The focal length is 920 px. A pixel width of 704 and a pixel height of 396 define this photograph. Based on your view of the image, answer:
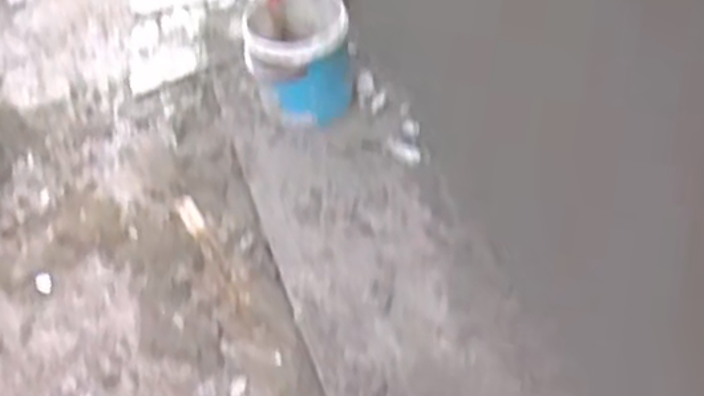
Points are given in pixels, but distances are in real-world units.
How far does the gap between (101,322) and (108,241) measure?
0.155 m

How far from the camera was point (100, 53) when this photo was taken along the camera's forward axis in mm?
1826

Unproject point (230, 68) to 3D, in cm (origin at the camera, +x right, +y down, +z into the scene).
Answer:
(-23.6, -25.1, 176.3)

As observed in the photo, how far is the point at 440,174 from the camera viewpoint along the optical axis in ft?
4.957

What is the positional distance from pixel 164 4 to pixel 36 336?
806 mm

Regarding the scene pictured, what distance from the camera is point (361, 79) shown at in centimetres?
167.2

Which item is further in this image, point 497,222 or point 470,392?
point 497,222

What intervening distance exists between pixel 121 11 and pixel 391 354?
101.1 centimetres

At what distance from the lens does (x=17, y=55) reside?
72.08 inches

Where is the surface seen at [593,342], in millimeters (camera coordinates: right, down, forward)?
(310, 185, 1202)

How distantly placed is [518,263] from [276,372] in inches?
15.19

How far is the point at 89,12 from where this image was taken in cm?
192.5

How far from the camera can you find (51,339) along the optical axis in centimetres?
139.6

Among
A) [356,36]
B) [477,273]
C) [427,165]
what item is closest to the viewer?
[477,273]

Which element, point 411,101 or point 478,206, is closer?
point 478,206

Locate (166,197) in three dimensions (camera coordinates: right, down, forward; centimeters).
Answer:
(-32.0, -0.1, 157.9)

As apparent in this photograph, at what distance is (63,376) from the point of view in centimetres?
135.2

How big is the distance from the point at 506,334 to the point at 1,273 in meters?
0.803

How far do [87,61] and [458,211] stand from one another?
839mm

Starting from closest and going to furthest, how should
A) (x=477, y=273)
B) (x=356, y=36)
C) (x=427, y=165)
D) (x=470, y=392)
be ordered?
(x=470, y=392)
(x=477, y=273)
(x=427, y=165)
(x=356, y=36)

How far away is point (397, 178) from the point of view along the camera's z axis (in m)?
1.527

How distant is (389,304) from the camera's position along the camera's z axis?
1.365 m

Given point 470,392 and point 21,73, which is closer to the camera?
point 470,392
